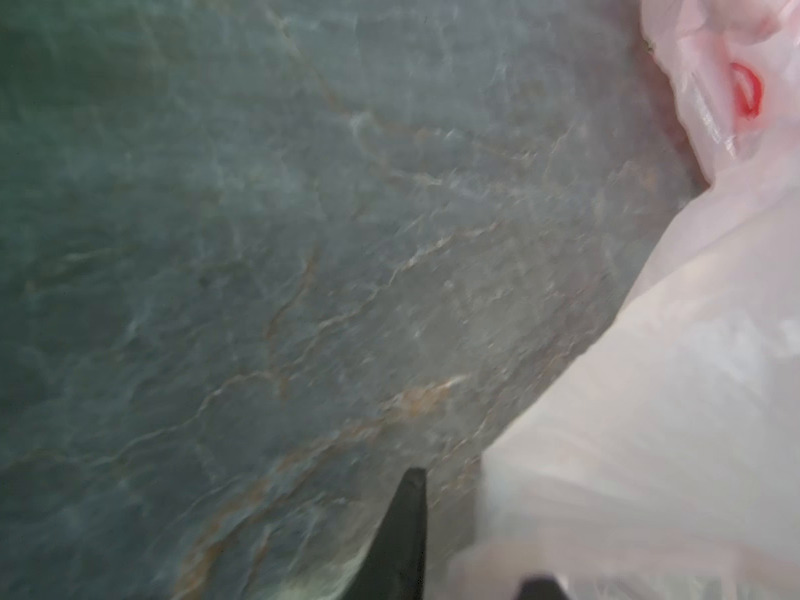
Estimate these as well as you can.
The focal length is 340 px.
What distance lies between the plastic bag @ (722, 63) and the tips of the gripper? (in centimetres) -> 34.4 cm
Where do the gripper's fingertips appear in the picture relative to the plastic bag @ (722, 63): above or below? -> below
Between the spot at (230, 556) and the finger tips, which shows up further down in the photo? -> the spot at (230, 556)
